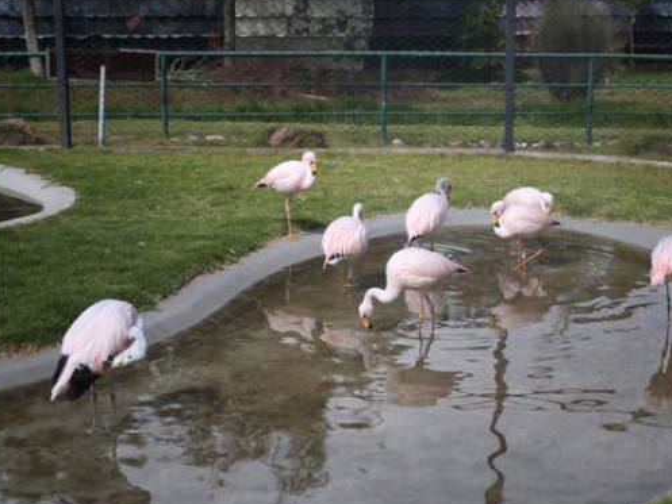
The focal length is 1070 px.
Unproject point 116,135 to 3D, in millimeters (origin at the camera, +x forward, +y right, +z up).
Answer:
(18997, -3873, 2056)

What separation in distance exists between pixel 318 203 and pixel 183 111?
907 centimetres

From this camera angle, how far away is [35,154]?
52.7ft

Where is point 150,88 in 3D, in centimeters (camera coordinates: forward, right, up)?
(2128, -367, 324)

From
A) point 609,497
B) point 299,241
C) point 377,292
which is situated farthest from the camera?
point 299,241

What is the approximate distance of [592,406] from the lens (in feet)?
21.1

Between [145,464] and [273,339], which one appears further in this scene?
[273,339]

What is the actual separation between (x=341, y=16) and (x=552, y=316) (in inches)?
627

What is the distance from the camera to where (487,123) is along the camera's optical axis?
65.5 ft

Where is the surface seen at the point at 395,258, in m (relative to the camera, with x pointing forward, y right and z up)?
(8.02, 0.45, -0.05)

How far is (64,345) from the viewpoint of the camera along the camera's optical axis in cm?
608

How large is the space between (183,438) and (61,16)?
40.1 feet

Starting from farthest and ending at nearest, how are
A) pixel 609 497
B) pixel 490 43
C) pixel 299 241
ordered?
pixel 490 43 > pixel 299 241 > pixel 609 497

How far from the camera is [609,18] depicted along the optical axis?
23493mm

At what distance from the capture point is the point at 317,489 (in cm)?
532

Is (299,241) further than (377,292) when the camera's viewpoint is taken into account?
Yes

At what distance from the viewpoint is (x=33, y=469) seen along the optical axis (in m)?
5.55

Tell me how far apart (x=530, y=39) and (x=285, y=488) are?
66.3 ft

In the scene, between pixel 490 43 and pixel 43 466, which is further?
pixel 490 43

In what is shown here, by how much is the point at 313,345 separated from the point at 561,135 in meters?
12.0

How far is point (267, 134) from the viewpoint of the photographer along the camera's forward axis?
57.8 ft

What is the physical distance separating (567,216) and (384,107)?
21.8ft

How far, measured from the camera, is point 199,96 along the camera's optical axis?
21.8 m
